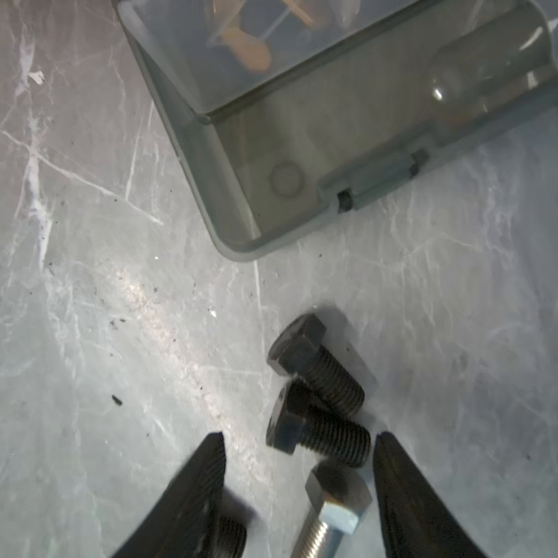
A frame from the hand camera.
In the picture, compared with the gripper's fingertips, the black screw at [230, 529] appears lower.
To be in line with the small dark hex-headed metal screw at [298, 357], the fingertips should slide 0.001 m to the right.
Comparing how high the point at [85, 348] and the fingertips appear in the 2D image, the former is higher.
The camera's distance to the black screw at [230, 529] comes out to 0.134 m.
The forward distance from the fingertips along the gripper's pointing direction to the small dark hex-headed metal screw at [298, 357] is 0.031 m.
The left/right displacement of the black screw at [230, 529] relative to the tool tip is 0.028 m to the left.
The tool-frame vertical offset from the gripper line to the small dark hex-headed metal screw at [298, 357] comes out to 0.006 m up.
